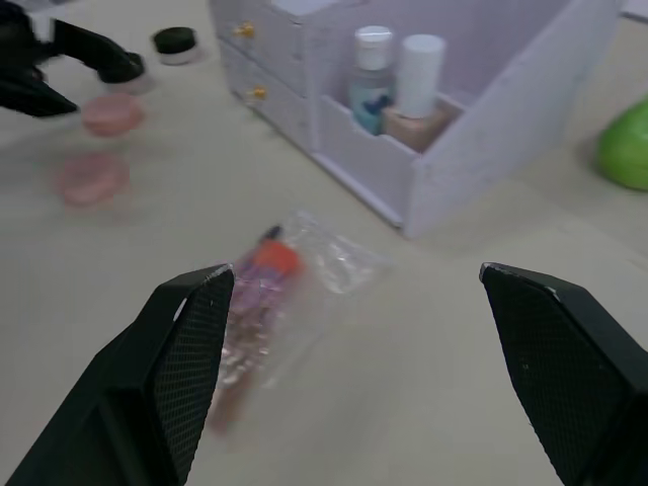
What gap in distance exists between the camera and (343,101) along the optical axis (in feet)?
1.04

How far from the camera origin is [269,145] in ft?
1.22

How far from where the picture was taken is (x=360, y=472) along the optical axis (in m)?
0.18

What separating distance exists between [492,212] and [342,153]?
0.12 meters

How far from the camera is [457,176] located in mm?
271

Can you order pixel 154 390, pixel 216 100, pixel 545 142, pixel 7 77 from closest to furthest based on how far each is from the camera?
pixel 154 390, pixel 7 77, pixel 545 142, pixel 216 100

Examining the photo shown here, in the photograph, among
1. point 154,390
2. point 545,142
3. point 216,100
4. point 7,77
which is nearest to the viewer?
point 154,390

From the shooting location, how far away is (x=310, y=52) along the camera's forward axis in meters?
0.28

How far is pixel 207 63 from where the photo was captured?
1.616ft

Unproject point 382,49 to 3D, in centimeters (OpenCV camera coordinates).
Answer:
(3.5, -12.0, 25.2)

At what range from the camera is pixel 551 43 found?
23.9cm

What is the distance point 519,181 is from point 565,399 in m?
0.29

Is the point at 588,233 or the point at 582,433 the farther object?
the point at 588,233

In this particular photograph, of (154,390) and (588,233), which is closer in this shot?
(154,390)

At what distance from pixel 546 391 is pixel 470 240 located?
0.718 ft

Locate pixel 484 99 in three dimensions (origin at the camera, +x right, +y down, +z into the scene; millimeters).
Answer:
(92, -81, 235)

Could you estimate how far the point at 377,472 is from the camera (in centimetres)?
17.9

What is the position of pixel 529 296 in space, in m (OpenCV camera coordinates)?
(0.041, 0.012, 0.081)

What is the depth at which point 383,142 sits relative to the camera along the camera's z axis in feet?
0.84

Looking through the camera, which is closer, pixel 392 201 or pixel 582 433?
pixel 582 433

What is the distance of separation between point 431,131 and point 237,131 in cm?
20.7

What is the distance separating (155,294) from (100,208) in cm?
29.3

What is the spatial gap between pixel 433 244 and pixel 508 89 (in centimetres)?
10.9
